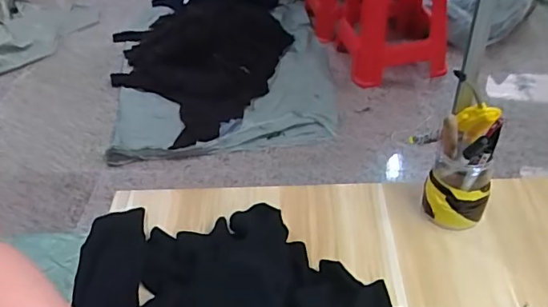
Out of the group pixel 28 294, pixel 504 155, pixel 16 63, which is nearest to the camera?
pixel 28 294

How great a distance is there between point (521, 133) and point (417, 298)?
160.9 centimetres

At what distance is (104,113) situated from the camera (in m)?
2.194

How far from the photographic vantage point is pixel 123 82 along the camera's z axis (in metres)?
2.445

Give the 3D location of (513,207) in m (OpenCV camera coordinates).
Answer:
(0.345, 0.078, 0.744)

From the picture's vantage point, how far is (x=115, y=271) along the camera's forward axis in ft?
2.290

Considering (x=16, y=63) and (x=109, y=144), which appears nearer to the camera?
(x=109, y=144)

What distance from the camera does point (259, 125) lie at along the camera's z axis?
206.5 centimetres

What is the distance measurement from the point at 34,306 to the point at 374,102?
1989 mm

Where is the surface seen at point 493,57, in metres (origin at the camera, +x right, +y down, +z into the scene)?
(1.127, -0.497, 2.662)

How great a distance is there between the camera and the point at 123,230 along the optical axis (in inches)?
29.55

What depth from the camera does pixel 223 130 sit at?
6.725 ft

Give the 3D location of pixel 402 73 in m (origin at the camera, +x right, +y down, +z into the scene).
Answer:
(0.570, -0.353, 2.293)

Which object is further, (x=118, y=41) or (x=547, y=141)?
(x=118, y=41)

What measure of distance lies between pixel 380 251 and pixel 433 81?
1.726m

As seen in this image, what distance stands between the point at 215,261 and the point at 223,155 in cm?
136.8

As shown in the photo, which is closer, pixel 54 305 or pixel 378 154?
pixel 54 305

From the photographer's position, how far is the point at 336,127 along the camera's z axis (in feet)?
6.648

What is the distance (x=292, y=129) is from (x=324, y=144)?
0.154m

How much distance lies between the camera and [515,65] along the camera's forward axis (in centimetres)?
261.1

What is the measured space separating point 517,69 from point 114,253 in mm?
2438

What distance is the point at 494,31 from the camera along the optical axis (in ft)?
8.283

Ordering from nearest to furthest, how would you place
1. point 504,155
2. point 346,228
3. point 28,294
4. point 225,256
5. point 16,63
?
point 28,294 < point 225,256 < point 346,228 < point 504,155 < point 16,63
